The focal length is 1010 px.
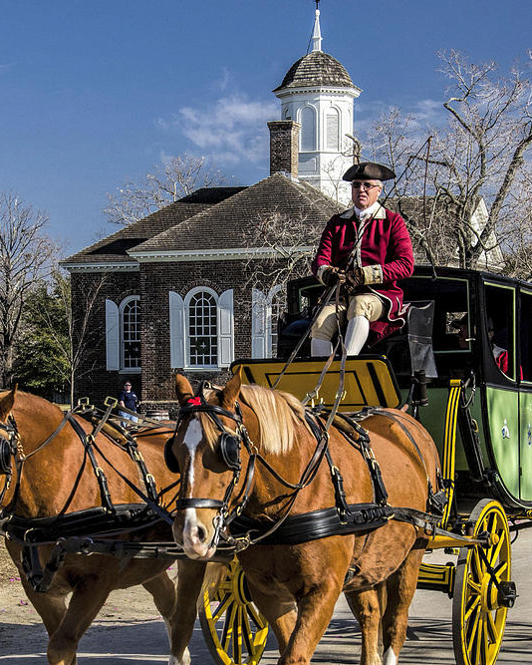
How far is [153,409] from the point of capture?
117 ft

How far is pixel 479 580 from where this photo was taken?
259 inches

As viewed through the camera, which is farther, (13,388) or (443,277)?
(443,277)

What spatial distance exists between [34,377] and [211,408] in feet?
136

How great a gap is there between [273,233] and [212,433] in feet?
66.8

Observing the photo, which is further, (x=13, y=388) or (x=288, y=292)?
(x=288, y=292)

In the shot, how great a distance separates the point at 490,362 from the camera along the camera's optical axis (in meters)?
7.42

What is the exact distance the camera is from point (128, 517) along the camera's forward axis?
547cm

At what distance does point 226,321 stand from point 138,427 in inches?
1167

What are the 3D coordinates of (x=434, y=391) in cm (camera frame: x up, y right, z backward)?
(-44, 126, -747)

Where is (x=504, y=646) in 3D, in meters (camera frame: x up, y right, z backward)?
(-2.40, 1.83, -7.63)

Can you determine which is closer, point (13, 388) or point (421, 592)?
point (13, 388)

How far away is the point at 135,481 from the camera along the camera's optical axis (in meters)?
5.73

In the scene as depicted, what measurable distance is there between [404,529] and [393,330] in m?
1.64

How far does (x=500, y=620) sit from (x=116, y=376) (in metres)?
33.5

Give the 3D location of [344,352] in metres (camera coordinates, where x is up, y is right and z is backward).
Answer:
(-0.12, 0.48, -6.18)

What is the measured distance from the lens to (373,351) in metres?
7.29

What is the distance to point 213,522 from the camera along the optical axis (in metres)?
4.29

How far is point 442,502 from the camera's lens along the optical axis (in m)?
6.37

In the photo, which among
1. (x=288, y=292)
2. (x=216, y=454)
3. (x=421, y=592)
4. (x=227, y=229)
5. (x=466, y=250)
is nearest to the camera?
(x=216, y=454)

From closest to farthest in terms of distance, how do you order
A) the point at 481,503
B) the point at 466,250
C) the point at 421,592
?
the point at 481,503 < the point at 421,592 < the point at 466,250

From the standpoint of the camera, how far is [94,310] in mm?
40317

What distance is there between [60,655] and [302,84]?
40045 millimetres
